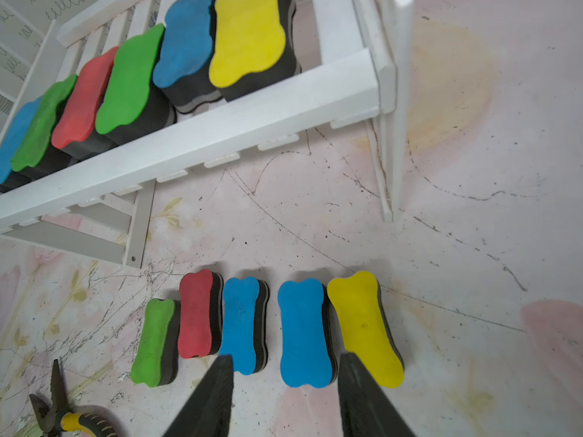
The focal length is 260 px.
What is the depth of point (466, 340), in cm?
17.1
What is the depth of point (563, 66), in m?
0.20
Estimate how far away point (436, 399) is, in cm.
16.7
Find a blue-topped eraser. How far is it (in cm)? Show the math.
Position in the image: (244, 292)
Endpoints: (223, 325), (265, 326)
Span in the image = sqrt((265 - 223)^2 + (326 - 325)^2) = 42 px
True span: about 3.6 cm
Depth = focal length * true span / span in the image = 260 * 3.6 / 42 = 22.3 cm
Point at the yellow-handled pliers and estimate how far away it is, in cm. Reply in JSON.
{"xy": [55, 419], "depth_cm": 26.3}
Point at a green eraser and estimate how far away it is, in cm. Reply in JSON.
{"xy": [155, 362], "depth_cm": 23.2}
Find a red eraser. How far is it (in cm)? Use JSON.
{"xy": [201, 286], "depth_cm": 24.4}
